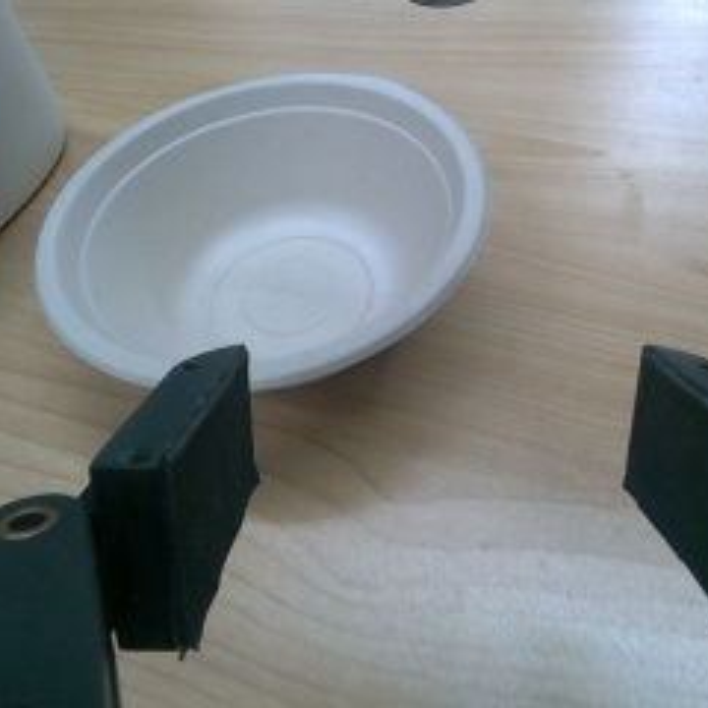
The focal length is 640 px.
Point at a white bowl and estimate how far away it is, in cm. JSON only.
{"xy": [266, 225], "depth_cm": 23.8}
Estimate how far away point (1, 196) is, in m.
0.259
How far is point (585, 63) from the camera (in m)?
0.290
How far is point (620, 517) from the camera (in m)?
0.169
